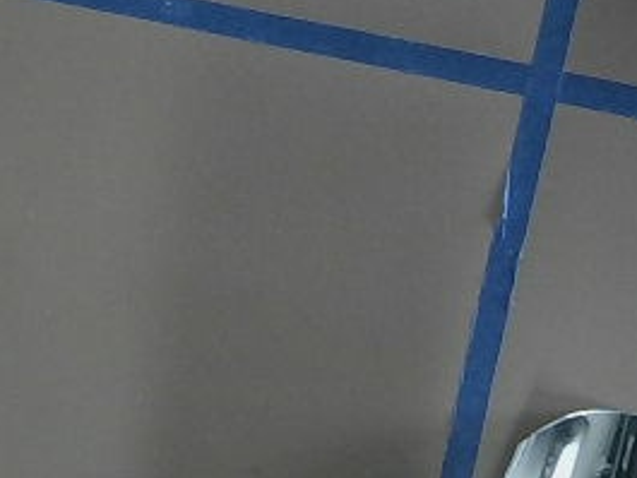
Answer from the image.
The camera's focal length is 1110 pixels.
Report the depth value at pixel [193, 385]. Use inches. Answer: 14.2 inches
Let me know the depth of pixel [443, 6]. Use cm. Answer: 34.7 centimeters
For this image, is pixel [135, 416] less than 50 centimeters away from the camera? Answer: yes
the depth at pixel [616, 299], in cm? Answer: 33.3 centimeters
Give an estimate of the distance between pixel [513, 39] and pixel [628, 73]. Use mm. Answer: 37 millimeters
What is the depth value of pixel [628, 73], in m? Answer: 0.334 meters
